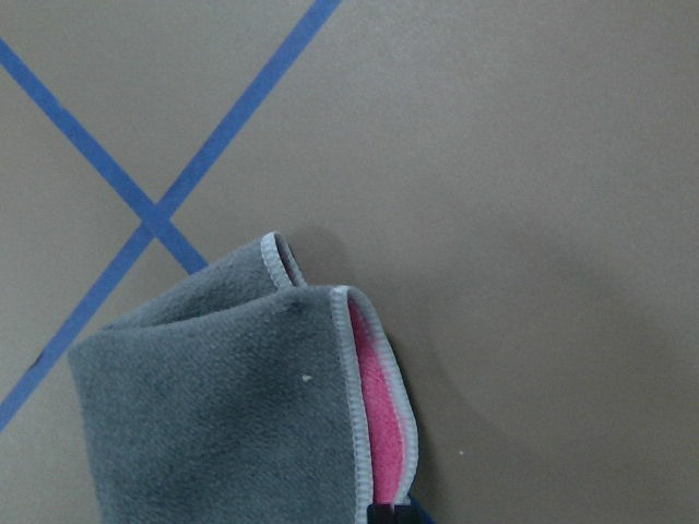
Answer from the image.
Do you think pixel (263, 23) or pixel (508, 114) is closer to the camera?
pixel (508, 114)

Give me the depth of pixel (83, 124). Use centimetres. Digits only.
24.8

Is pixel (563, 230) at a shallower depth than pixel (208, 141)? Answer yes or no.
yes

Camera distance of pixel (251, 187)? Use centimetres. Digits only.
21.7

